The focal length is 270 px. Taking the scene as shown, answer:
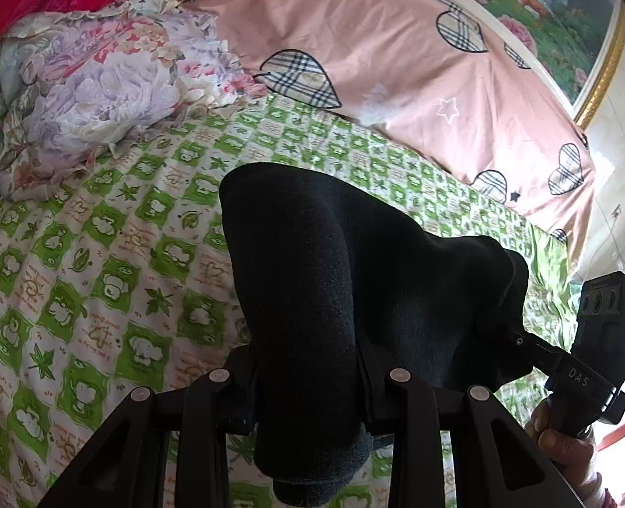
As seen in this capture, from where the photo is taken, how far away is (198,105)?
350 mm

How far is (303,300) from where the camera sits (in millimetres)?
94

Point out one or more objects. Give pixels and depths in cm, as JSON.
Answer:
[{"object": "black pants", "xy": [315, 293], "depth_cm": 9.6}, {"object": "green checked sheet", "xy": [96, 276], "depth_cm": 17.0}]

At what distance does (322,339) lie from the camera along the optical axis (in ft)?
0.282

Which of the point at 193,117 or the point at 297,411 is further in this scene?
the point at 193,117

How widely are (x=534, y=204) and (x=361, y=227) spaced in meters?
0.849

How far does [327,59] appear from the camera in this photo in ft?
1.381

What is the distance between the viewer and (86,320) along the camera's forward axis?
0.148 meters

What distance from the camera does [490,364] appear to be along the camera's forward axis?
0.525ft

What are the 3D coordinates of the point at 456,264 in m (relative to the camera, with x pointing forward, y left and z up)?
(0.160, -0.095, -0.007)

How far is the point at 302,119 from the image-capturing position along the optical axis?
45.9cm

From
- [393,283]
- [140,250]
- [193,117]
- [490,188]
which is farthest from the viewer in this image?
[490,188]

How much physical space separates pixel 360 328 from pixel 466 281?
0.306 feet

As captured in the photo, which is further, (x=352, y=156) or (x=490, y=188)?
(x=490, y=188)

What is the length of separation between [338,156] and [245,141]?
16.0 cm

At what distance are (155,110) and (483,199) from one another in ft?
2.404

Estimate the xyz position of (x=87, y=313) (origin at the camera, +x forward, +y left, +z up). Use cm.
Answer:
(15.1, 17.3, -4.6)

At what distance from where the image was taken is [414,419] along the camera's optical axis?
58 millimetres
